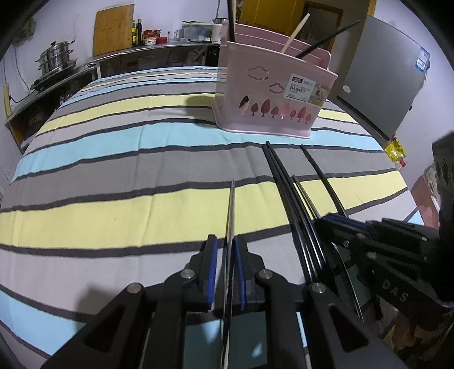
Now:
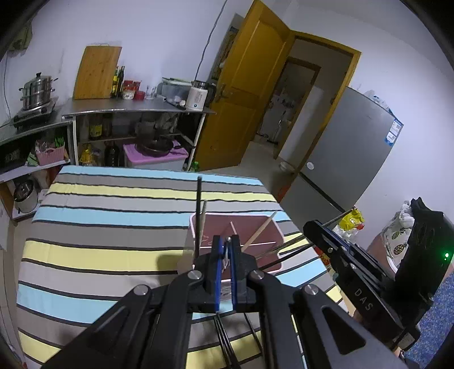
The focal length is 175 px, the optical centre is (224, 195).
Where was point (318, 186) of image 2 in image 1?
[357, 110]
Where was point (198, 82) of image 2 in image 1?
[220, 19]
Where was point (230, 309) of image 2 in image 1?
[284, 144]
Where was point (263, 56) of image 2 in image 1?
out of view
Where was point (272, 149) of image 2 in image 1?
hidden
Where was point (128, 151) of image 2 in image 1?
hidden
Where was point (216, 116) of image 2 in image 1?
hidden
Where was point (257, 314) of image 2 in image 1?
[321, 158]
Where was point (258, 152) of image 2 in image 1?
hidden
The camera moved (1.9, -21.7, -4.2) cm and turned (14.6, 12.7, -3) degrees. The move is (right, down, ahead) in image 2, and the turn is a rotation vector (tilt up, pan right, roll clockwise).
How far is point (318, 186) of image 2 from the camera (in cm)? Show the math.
In image 1: (357, 110)
Lens distortion: too large to triangulate
Depth ≈ 113.2 cm
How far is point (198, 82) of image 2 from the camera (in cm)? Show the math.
In image 1: (220, 19)
Lens distortion: too large to triangulate
Depth ≈ 110.0 cm
